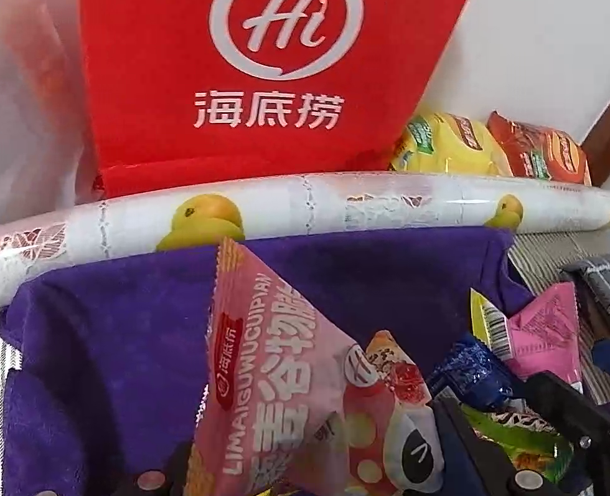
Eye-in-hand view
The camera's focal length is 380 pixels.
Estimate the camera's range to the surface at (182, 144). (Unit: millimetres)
238 mm.
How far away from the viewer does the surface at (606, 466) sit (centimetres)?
8.2 cm.
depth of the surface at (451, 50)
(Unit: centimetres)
35.3 cm.
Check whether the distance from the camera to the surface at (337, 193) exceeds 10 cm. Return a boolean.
True
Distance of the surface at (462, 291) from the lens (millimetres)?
269 mm.
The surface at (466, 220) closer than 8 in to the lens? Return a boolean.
False
